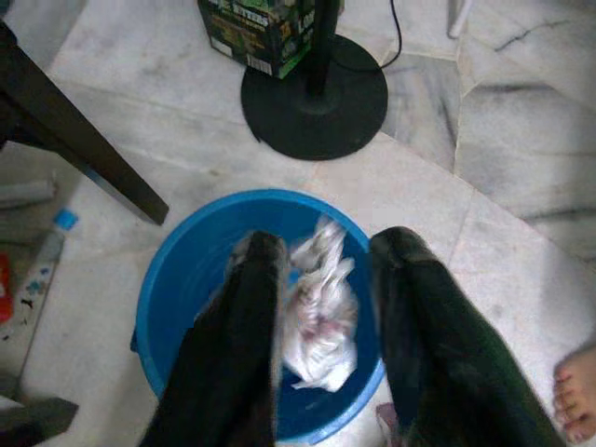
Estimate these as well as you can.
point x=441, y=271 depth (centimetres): 7.4
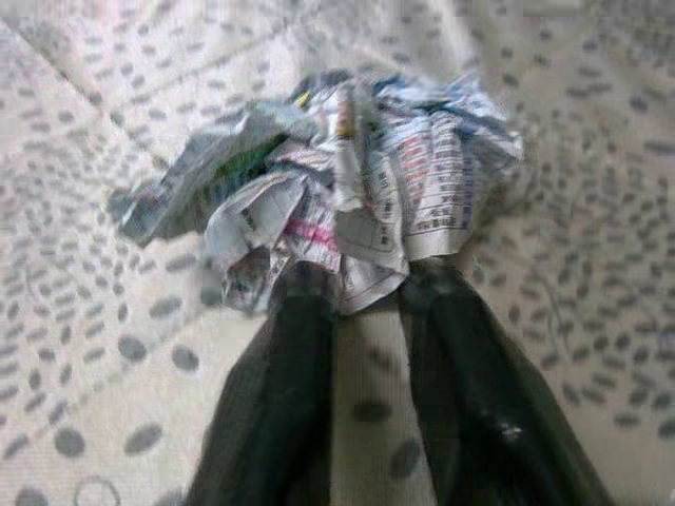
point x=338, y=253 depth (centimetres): 10.6
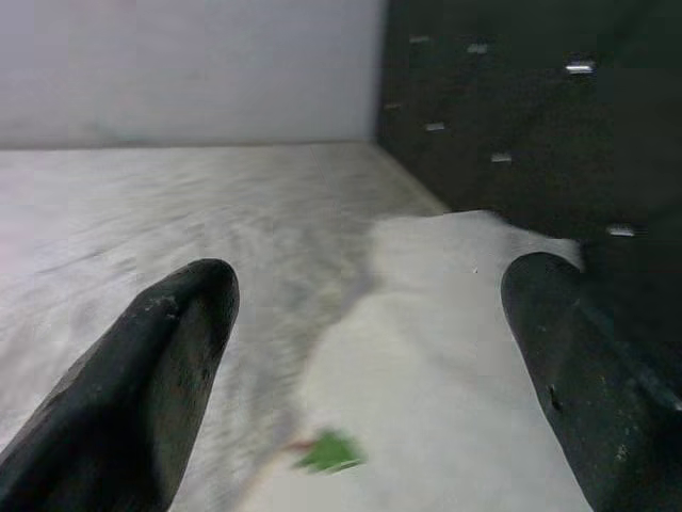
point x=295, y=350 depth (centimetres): 57.0
